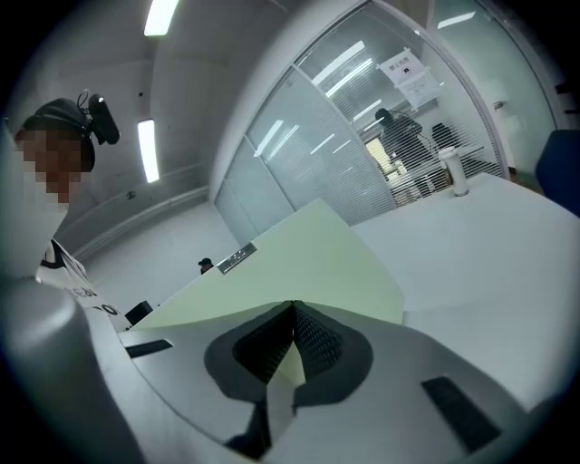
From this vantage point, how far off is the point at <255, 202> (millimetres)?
2169 mm
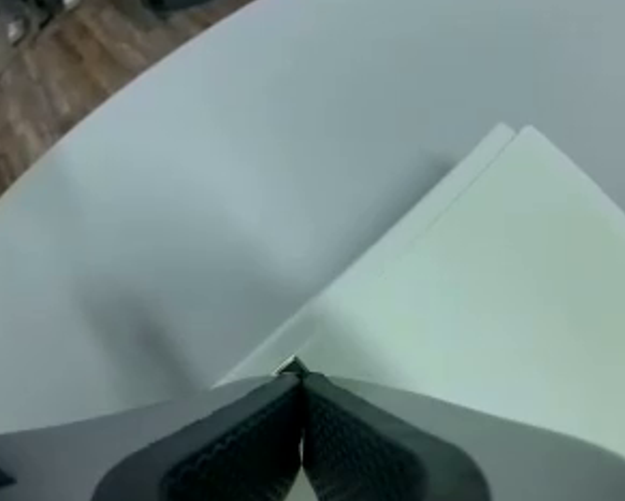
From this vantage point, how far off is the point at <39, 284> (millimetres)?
160 mm
